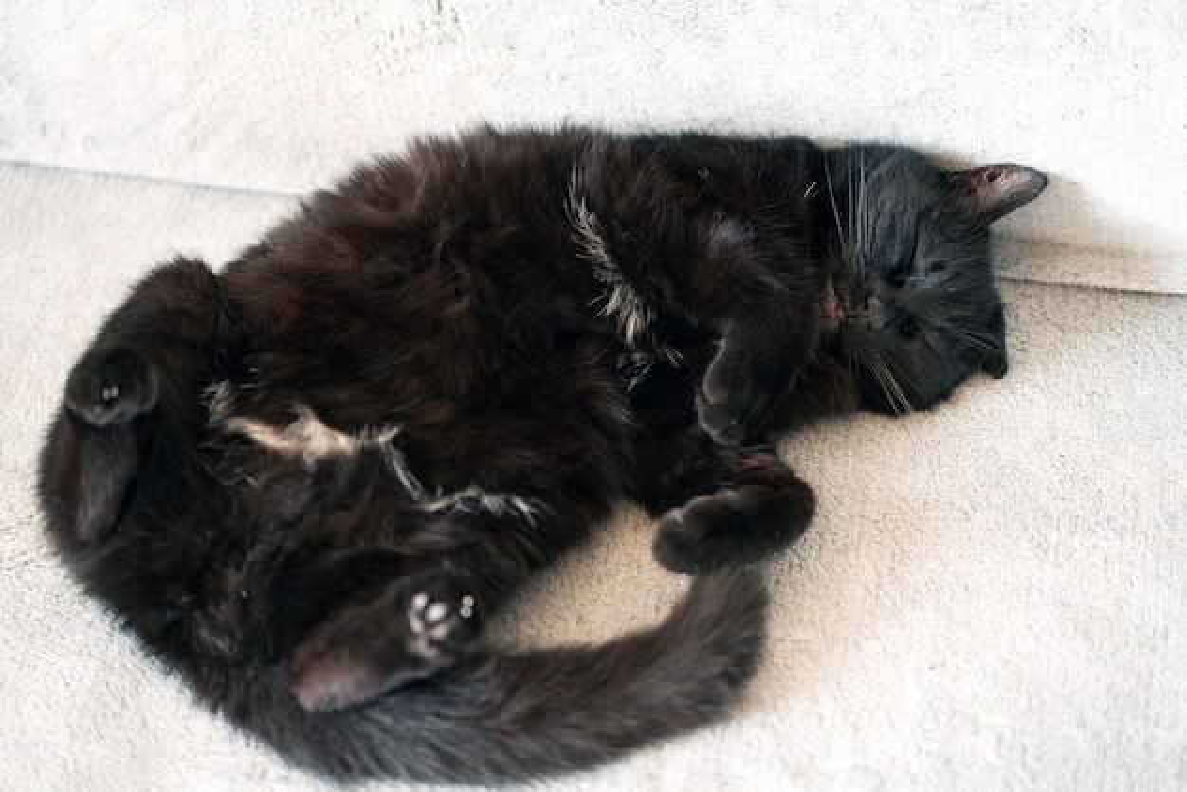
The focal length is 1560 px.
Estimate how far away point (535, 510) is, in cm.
58.2
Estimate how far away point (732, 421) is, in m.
0.61
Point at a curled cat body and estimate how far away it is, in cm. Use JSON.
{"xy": [503, 425], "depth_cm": 58.9}
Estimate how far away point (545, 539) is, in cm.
58.4
